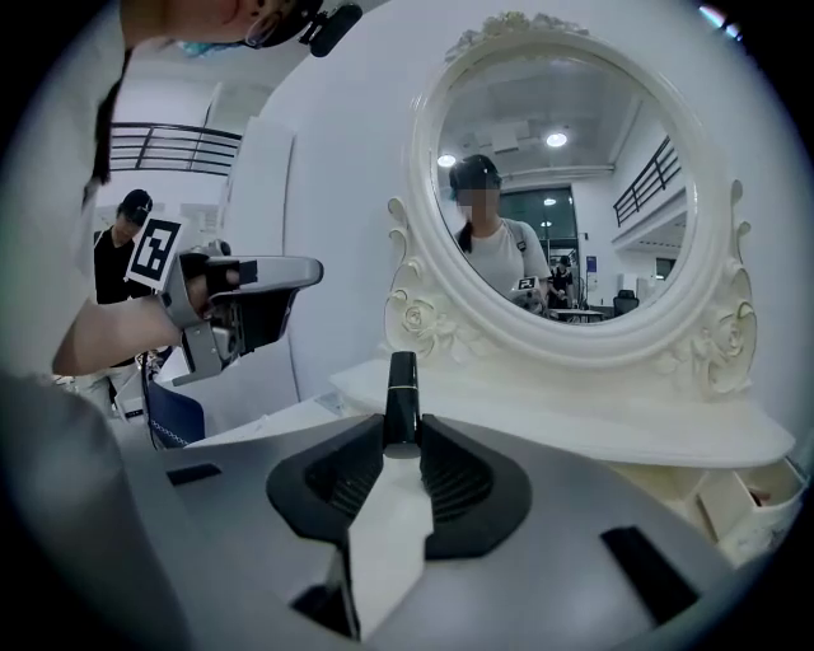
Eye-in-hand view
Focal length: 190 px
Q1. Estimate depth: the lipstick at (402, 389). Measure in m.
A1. 0.115 meters

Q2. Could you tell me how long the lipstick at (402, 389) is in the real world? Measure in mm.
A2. 67 millimeters

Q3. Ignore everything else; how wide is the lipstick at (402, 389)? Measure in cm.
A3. 2.0 centimeters

